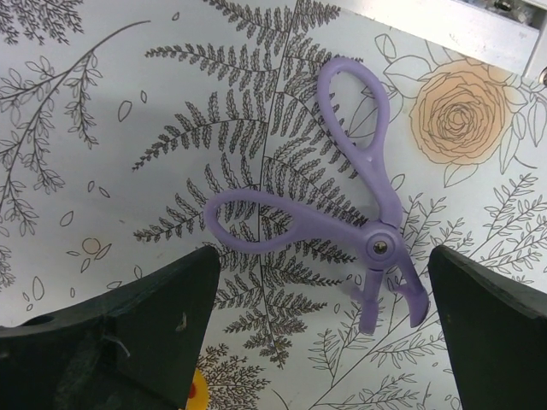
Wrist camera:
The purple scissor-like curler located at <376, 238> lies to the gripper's right.
